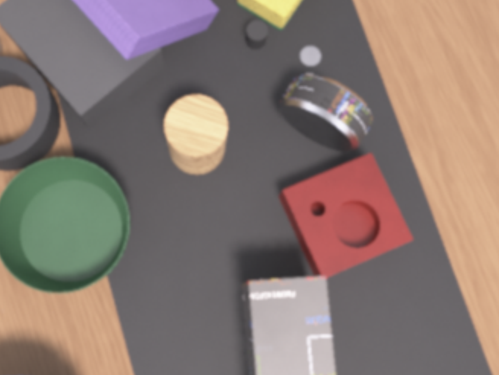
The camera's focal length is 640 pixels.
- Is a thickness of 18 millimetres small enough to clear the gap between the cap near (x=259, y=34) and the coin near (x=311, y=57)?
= Yes.
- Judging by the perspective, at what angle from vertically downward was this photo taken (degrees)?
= 11
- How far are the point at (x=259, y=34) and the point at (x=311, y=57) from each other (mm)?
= 61
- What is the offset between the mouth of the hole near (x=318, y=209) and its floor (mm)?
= 26
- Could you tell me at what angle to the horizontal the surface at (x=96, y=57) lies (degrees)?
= 0
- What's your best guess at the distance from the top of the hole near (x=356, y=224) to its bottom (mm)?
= 20
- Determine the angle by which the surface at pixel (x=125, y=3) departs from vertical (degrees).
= 52
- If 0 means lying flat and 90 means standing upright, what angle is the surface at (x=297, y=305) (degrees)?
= 0
